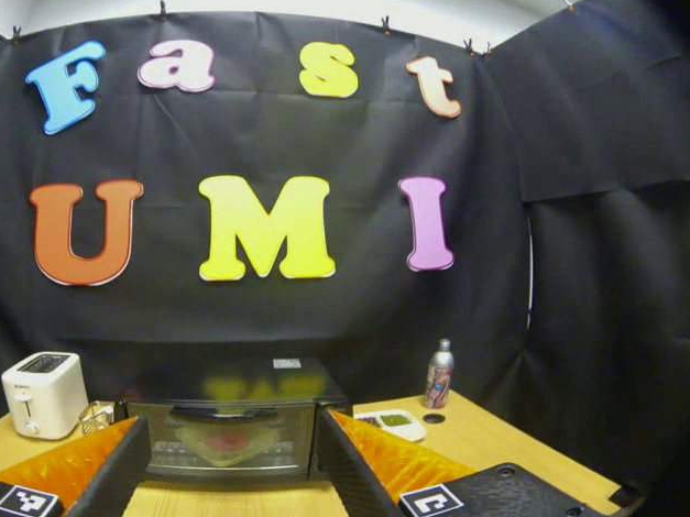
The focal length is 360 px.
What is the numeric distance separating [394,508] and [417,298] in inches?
40.52

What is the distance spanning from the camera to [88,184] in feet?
2.38

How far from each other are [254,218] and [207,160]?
0.744 feet

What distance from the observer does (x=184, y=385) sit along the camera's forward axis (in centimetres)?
47.6

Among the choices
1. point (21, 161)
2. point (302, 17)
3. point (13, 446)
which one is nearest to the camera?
point (13, 446)

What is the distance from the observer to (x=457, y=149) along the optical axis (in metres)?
1.15

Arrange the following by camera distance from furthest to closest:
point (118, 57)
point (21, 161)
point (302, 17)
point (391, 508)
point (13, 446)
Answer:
1. point (302, 17)
2. point (118, 57)
3. point (21, 161)
4. point (13, 446)
5. point (391, 508)

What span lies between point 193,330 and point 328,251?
44.6 centimetres

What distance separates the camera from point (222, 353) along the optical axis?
33.47 inches

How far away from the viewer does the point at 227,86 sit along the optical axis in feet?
2.93

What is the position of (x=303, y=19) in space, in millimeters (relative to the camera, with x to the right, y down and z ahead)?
(-65, -992, 1008)

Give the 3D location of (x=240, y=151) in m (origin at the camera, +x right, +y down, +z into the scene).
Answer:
(-0.275, -0.343, 0.904)

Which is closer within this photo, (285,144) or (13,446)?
(13,446)

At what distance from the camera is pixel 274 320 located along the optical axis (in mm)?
913

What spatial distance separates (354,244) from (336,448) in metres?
0.91

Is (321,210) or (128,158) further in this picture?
(321,210)

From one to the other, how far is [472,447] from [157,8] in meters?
1.69

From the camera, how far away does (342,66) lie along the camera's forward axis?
3.434 ft

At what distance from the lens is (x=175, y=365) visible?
566 millimetres

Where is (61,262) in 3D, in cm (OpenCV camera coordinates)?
(-71.7, 0.6, 68.5)

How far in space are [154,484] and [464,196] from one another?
4.048ft

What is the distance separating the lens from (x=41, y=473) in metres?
0.06

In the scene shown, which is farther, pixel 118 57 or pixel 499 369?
pixel 499 369
